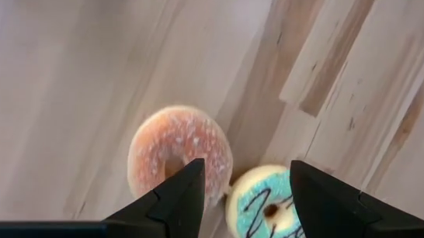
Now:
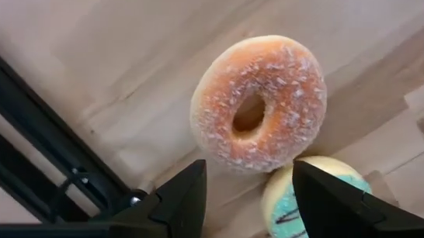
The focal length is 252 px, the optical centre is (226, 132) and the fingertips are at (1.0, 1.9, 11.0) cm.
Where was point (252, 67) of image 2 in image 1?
[154, 141]
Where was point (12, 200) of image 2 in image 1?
out of view
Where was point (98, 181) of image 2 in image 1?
out of view
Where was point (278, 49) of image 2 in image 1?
[165, 119]
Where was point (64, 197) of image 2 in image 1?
out of view
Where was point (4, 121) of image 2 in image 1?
out of view
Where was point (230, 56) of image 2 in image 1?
[136, 141]
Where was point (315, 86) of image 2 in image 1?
[205, 129]
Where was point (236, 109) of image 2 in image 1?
[163, 174]
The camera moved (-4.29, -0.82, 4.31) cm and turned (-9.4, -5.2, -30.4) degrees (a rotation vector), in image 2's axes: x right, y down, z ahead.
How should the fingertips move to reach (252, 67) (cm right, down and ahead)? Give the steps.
Same point in image 1: (154, 141)
Lens distortion: small
Corrected for the turn = (154, 141) rotated by (9.4, 5.2, 30.4) degrees = (192, 70)
Shift in x = 192 - 252 = -60 px
Pixels from centre = 192 - 226 = -34 px
Depth = (focal length * move right - pixels from centre * move ahead) / shift = (252 * (-4.29) - (-34) * 4.31) / (-60) = (-1081.08 - (-146.54)) / (-60) = -934.54 / (-60) = 15.6 cm
Right of the camera = (x - centre x) * depth / focal length = (252 - 226) * 15.6 / 252 = 1.6 cm
Down from the camera = (y - centre y) * depth / focal length = (67 - 132) * 15.6 / 252 = -4.0 cm
Offset = (right, down, depth) - fingertips = (1.6, -4.0, 15.6) - (1.0, 1.9, 11.0) = (0.6, -5.9, 4.6) cm
If I closed now, would that point be between the fingertips? no
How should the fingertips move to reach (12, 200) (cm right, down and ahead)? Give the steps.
Same point in image 1: out of view, so can't triangulate
Estimated depth ~ 23.8 cm
Right of the camera ~ -20.5 cm
Down from the camera ~ 6.6 cm
Offset = (right, down, depth) - fingertips = (-20.5, 6.6, 23.8) - (1.0, 1.9, 11.0) = (-21.5, 4.7, 12.8) cm
If I closed now, would that point be between the fingertips? no
